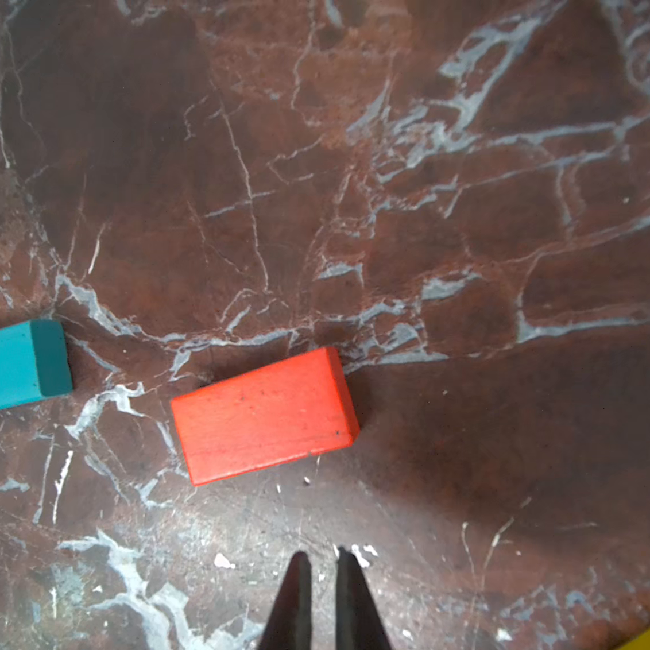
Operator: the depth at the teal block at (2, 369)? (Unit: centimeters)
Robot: 15.5 centimeters
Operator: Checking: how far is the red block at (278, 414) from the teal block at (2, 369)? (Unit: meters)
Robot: 0.118 meters
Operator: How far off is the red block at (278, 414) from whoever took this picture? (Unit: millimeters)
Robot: 125 millimeters
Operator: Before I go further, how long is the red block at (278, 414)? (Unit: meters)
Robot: 0.060 meters
